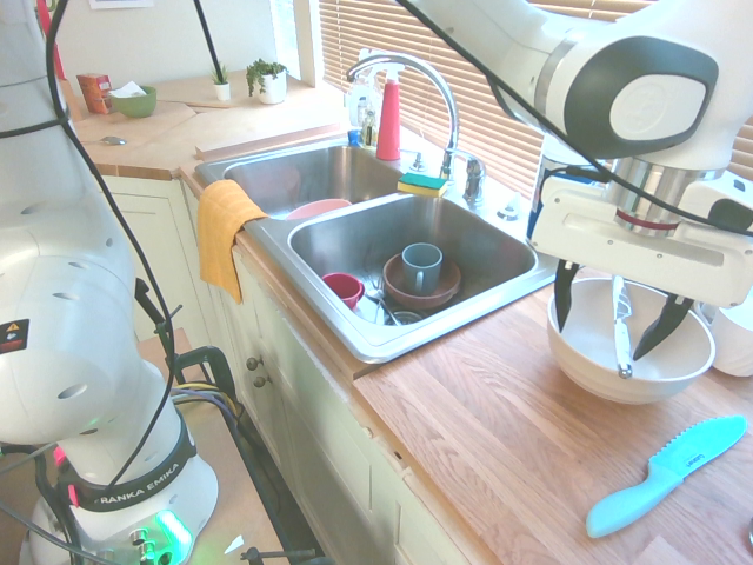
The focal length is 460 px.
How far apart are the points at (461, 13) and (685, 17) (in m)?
0.161
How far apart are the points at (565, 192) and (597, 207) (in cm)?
3.3
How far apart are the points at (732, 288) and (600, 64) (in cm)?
24.3
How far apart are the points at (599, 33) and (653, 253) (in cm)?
21.2
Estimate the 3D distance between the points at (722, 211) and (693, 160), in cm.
5.0
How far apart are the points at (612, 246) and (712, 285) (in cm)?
8.9
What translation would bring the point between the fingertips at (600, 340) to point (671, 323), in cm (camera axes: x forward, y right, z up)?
-6.5, 3.9, 2.6
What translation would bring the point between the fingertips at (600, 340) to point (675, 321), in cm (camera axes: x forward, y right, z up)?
-6.9, 4.1, 2.7
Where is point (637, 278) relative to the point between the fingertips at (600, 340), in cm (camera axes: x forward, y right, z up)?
-7.1, 0.2, 7.0
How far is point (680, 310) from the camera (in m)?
0.452
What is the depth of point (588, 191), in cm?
45.6
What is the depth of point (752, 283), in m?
0.398
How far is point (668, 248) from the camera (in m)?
0.431
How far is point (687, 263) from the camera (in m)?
0.424
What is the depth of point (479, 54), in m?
0.414
